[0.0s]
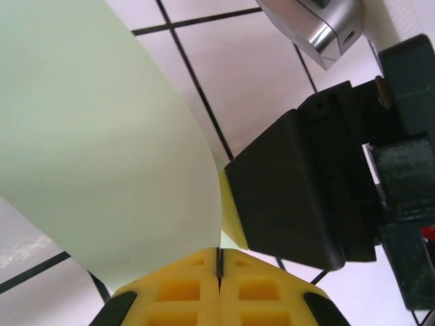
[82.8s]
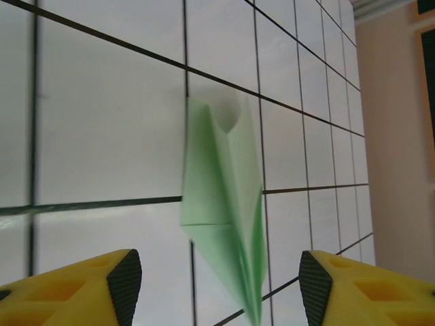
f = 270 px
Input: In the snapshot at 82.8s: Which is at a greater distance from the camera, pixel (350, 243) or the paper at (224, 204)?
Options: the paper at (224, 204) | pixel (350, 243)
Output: pixel (350, 243)
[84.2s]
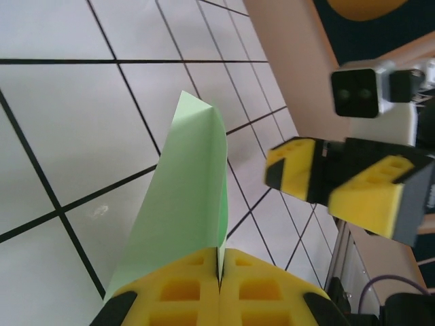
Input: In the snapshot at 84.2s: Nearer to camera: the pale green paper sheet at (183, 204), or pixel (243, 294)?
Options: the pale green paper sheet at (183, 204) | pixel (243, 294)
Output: pixel (243, 294)
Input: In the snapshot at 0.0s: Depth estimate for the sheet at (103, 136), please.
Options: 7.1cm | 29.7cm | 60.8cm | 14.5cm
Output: 14.5cm
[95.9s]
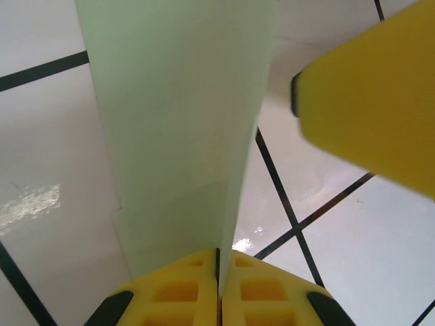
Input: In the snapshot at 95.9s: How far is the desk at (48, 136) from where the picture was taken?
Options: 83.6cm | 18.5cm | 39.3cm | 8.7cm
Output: 8.7cm
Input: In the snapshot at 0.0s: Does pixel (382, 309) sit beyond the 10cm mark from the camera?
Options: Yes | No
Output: Yes
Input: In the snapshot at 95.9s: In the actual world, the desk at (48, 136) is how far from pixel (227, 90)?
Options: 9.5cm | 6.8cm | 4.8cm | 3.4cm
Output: 6.8cm
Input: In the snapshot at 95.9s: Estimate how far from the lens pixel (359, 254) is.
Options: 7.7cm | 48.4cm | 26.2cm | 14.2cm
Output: 14.2cm
